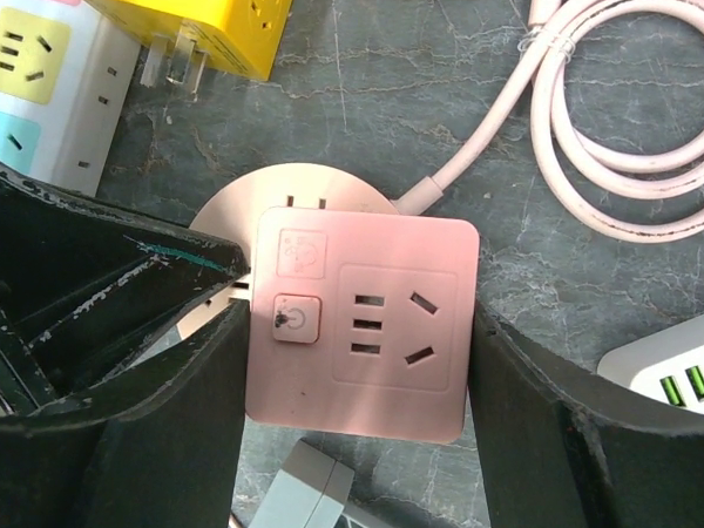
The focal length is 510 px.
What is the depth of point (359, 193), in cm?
19.2
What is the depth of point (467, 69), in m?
0.217
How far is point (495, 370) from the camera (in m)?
0.111
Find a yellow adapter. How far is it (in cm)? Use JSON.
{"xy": [187, 12], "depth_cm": 16.9}
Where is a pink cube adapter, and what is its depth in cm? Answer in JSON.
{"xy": [386, 311], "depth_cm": 13.1}
